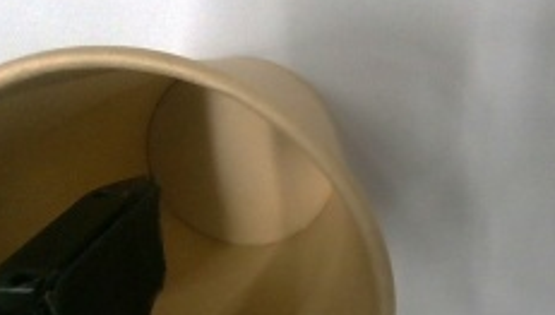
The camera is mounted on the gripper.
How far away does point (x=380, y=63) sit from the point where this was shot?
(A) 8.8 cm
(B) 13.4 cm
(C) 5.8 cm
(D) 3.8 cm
(B)
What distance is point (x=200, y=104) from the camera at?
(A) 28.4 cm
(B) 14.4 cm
(B)
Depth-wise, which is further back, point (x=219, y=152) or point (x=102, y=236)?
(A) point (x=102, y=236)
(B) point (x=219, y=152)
(B)
